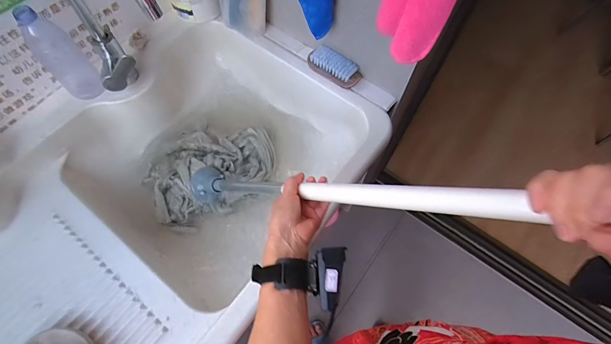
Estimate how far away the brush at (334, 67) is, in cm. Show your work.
Edge pixels: (310, 52), (359, 81)
Real size across the line of sight ≈ 12.5 cm
Size in the image = √((359 − 310)² + (81 − 52)²) = 57 px
Focal length ≈ 330 px
Distance from the camera = focal length × real size / size in the image = 330 × 12.5 / 57 = 72.4 cm
